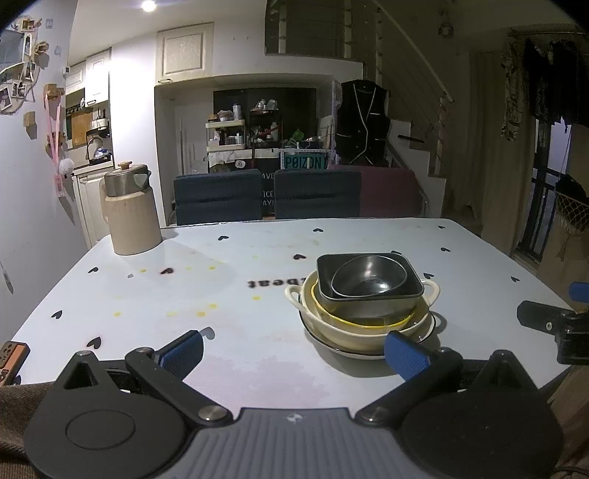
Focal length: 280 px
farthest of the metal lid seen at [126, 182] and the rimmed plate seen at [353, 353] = metal lid
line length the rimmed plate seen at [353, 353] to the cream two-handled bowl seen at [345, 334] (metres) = 0.031
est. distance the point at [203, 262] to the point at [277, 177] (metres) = 0.632
